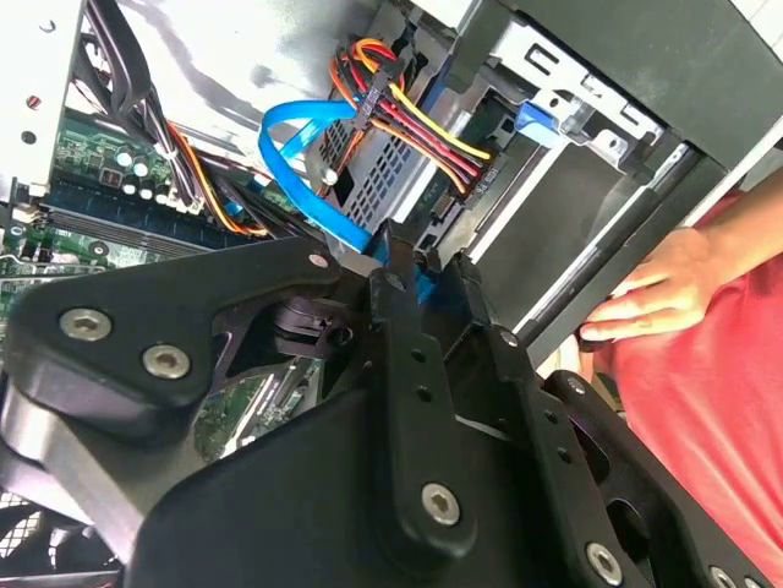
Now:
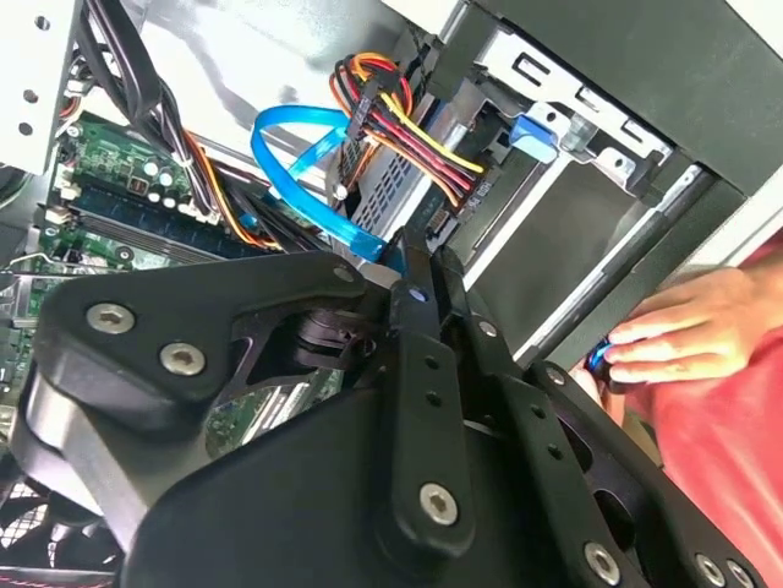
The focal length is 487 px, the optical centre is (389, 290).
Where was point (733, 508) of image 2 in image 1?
[689, 447]
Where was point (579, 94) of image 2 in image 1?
[584, 82]
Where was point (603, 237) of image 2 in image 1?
[591, 212]
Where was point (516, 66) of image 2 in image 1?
[528, 57]
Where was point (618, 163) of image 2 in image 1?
[612, 144]
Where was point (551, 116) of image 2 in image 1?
[554, 102]
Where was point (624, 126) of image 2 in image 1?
[623, 110]
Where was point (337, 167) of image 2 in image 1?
[318, 149]
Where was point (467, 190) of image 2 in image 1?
[475, 176]
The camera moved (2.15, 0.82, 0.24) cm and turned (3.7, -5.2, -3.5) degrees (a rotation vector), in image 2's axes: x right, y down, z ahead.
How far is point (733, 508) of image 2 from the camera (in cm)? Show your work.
In image 1: (689, 447)
Lens distortion: small
Without the rotation = (689, 447) rotated by (-3.7, 5.2, 3.5) degrees = (750, 515)
Parallax in x = 750 − 733 = 17 px
Pixels from centre = 750 − 389 = 361 px
Depth = (focal length × move right − pixels from centre × move ahead) ÷ parallax = (487 × 2.15 − 361 × 0.24) ÷ 17 = (1047.05 − 86.64) ÷ 17 = 960.41 ÷ 17 = 56.5 cm
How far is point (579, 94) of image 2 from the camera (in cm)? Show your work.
In image 1: (584, 82)
Lens distortion: small
Without the rotation = (584, 82) rotated by (-3.7, 5.2, 3.5) degrees = (644, 124)
Parallax in x = 644 − 579 = 65 px
Pixels from centre = 644 − 389 = 255 px
Depth = (focal length × move right − pixels from centre × move ahead) ÷ parallax = (487 × 2.15 − 255 × 0.24) ÷ 65 = (1047.05 − 61.2) ÷ 65 = 985.85 ÷ 65 = 15.2 cm
